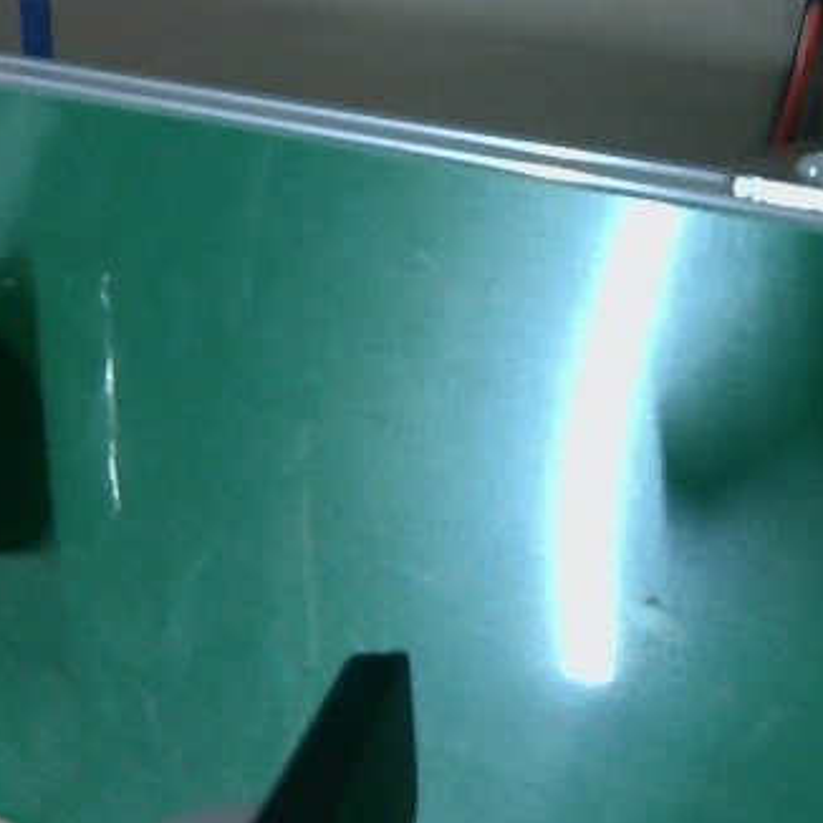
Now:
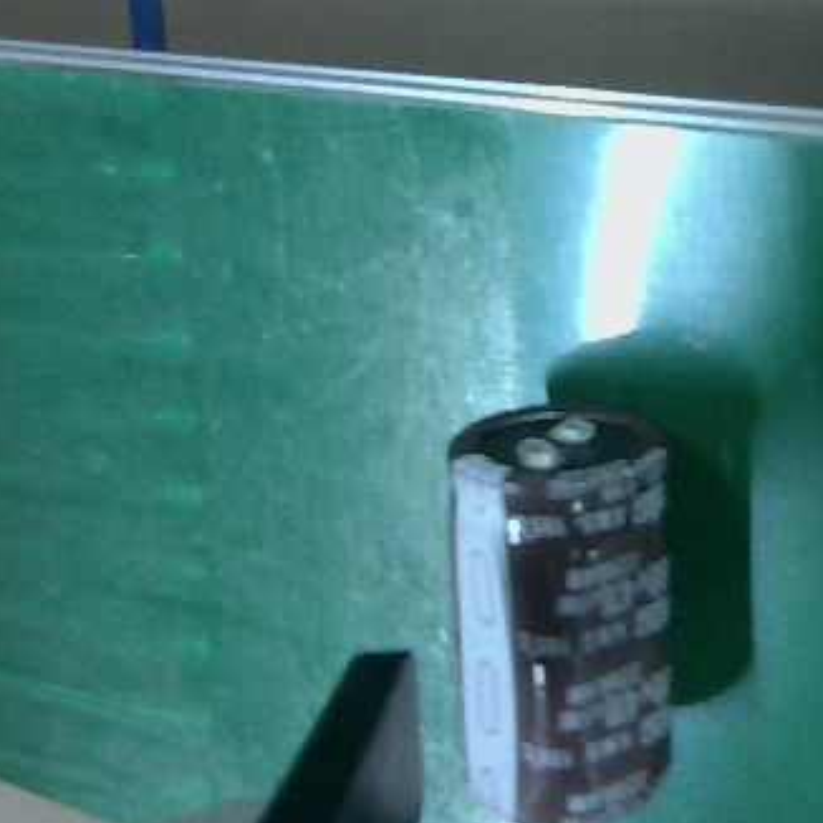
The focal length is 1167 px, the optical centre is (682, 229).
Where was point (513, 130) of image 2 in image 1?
[291, 156]
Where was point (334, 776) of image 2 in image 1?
on the gripper
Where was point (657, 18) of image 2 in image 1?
[494, 45]
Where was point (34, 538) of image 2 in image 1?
out of view
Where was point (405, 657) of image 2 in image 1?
on the gripper
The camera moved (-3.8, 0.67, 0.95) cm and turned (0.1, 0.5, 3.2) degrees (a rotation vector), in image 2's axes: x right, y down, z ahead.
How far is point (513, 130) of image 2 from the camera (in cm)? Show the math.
In image 1: (291, 156)
Lens distortion: small
Corrected for the turn = (291, 156) rotated by (-0.1, -0.5, -3.2) degrees = (276, 180)
Shift in x = 276 − 513 = -237 px
Pixels from centre = 276 − 682 = -406 px
Depth = (focal length × move right − pixels from centre × move ahead) ÷ shift = (1167 × (-3.8) − (-406) × 0.95) ÷ (-237) = (-4434.6 − (-385.7)) ÷ (-237) = -4048.9 ÷ (-237) = 17.1 cm
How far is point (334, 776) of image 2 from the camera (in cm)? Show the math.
In image 1: it moves with the camera, so can't triangulate
Depth by eye ≈ 11.5 cm
